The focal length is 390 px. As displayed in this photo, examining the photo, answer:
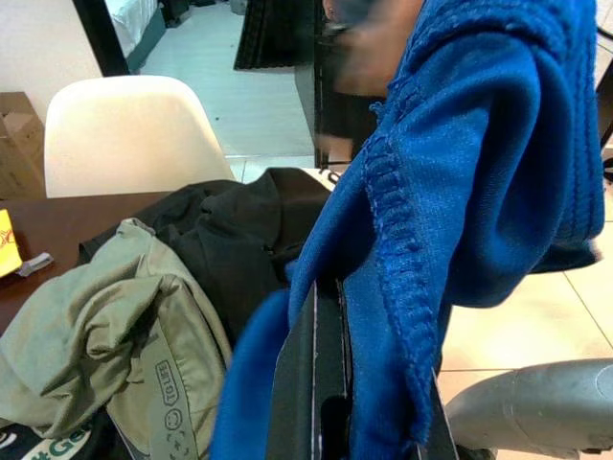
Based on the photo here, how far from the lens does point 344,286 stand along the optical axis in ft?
0.277

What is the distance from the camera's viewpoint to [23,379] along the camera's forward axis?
302 mm

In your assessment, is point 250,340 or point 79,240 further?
point 79,240

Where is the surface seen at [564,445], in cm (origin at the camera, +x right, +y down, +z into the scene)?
(25.8, 21.9, 38.8)

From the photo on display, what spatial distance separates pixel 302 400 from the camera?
0.063m

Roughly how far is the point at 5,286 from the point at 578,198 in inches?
21.47

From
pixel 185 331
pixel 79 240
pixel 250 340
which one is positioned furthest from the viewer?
pixel 79 240

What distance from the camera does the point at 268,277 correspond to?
34.2 cm

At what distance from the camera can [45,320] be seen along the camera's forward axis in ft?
1.065

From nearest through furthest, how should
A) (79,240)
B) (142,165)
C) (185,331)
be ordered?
(185,331) < (79,240) < (142,165)

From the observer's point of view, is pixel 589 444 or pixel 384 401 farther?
pixel 589 444

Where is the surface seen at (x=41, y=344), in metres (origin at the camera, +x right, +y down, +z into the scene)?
(-0.217, 0.094, 0.311)

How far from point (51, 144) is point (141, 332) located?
48.3 centimetres

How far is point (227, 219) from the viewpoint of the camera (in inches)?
15.19

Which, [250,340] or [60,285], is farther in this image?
[60,285]

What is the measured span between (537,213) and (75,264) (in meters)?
0.500

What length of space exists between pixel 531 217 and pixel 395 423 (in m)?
0.061

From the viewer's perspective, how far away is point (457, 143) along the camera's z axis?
3.00 inches

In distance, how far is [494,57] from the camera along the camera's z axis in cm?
7.9

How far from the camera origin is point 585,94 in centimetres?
8.8

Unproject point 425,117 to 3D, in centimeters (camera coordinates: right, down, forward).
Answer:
(2.4, -2.3, 7.8)

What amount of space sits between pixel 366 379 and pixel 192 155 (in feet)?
2.176

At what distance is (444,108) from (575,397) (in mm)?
416
